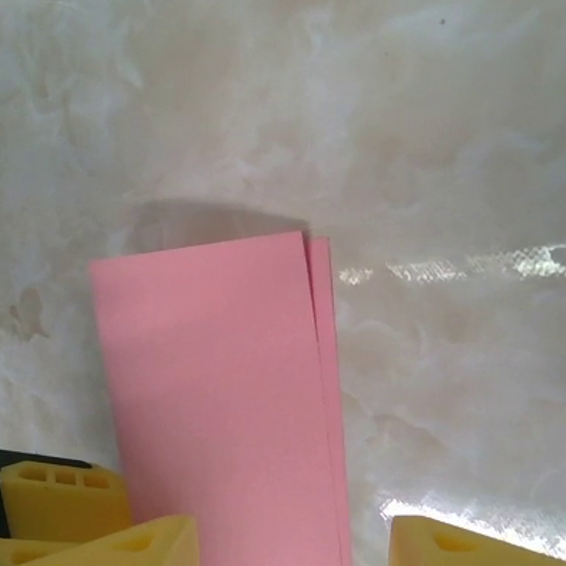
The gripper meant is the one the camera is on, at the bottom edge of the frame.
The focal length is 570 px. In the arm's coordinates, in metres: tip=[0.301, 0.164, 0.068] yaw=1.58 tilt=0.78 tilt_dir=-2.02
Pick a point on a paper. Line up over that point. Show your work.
Paper: at (222, 379)
Spot straight below the gripper: (457, 445)
Gap right in the picture ≈ -0.073 m
Gap up in the picture ≈ 0.009 m
Picture right, in the arm's axes = (cos(yaw), sin(yaw)) = (cos(1.58), sin(1.58)) = (-0.009, 1.000)
Picture up, in the arm's axes = (-sin(yaw), cos(yaw)) = (-1.000, -0.009)
Move = gap right × picture right + gap up × picture up = -0.073 × (-0.009, 1.000) + 0.009 × (-1.000, -0.009) = (-0.008, -0.073) m
New position = tip + move = (0.301, 0.164) + (-0.008, -0.073) = (0.293, 0.091) m
Distance to move = √((-0.008)² + (-0.073)²) = 0.073 m
Already lined up (within 0.02 m)? 0.073 ≥ 0.02, so no
